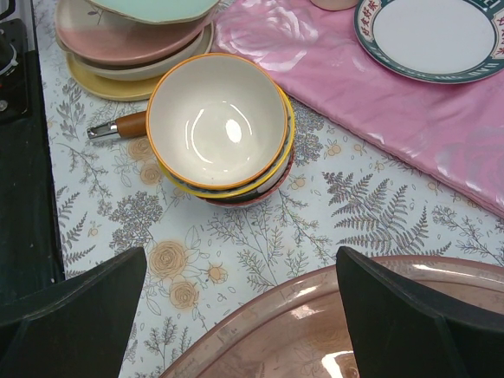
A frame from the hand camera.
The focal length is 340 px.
Question: With 200 millimeters more along my pointing direction, would I still be short of the cream-and-pink plate seen at 99,35?
[a] Yes
[b] No
Answer: [a] Yes

Question: Approach-axis distance from fingertips to the white blue-rimmed plate seen at 431,41, please.
[a] 689 millimeters
[b] 360 millimeters
Answer: [b] 360 millimeters

Question: How far laterally do the gripper fingers have to travel to be aligned with the white blue-rimmed plate seen at 431,41?
[a] right: 240 millimeters
[b] left: 240 millimeters
Answer: [a] right: 240 millimeters

Question: Is the cream-and-pink plate seen at 99,35 left or right of the robot hand?
[a] left
[b] right
Answer: [a] left

